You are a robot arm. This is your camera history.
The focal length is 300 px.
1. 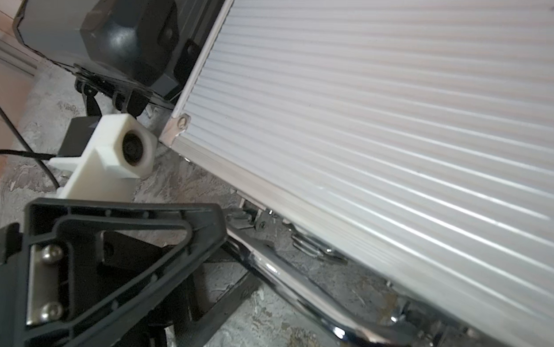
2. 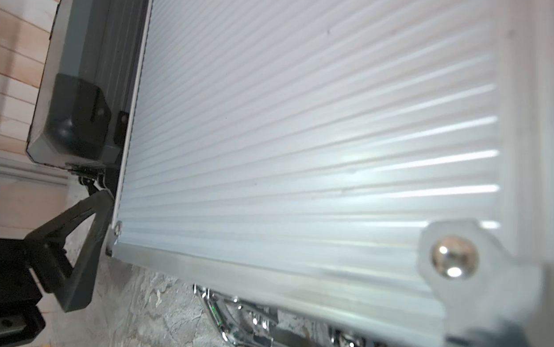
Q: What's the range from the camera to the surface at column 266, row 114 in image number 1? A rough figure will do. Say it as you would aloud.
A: one hundred thirty-eight millimetres
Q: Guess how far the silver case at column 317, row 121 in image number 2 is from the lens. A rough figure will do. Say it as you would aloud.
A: eighty-one millimetres
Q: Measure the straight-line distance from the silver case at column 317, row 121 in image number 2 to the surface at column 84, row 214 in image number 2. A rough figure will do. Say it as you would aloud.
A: two hundred fifteen millimetres
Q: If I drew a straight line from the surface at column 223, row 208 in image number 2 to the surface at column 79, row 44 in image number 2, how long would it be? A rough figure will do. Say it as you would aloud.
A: one hundred ninety-three millimetres
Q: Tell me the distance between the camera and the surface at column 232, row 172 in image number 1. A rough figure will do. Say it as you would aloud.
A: one hundred thirty-eight millimetres
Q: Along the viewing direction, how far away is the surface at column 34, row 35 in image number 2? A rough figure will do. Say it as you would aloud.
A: five hundred sixty millimetres
